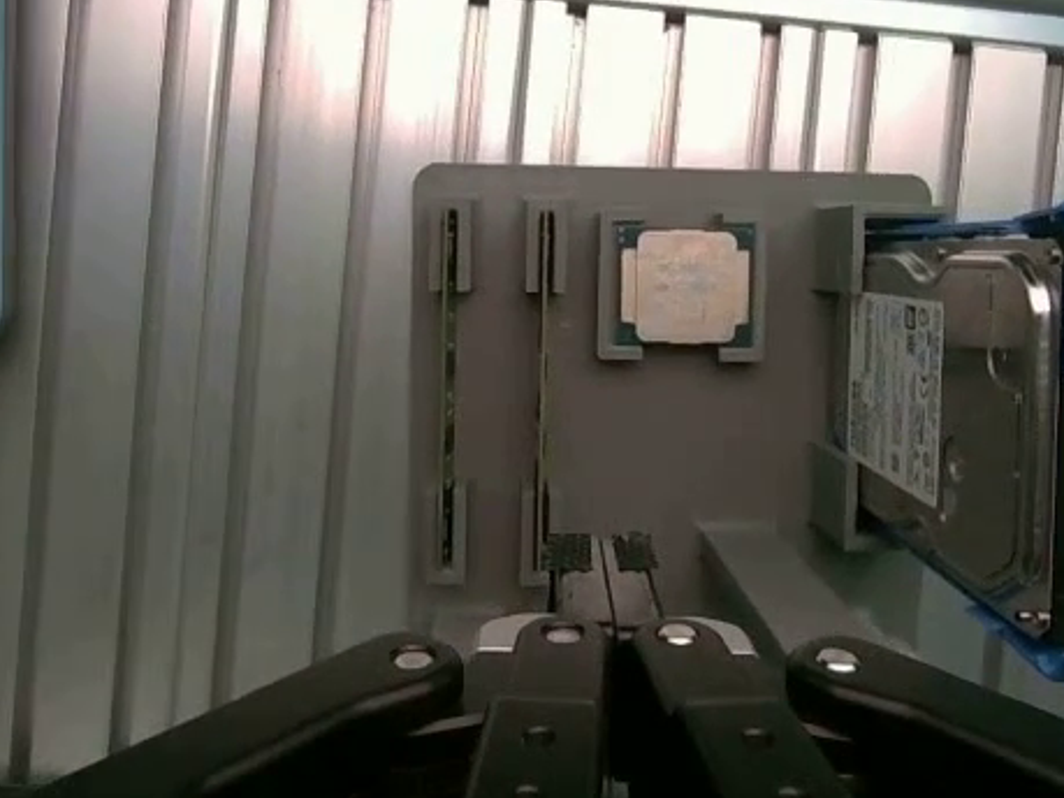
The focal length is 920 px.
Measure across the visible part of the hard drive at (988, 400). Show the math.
Actual size: about 10.0 cm
Endpoints: (988, 237), (988, 606)
Apparent size = 606 - 237 = 369 px
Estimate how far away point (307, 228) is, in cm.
36.7
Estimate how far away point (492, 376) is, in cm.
36.2
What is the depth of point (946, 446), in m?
0.27
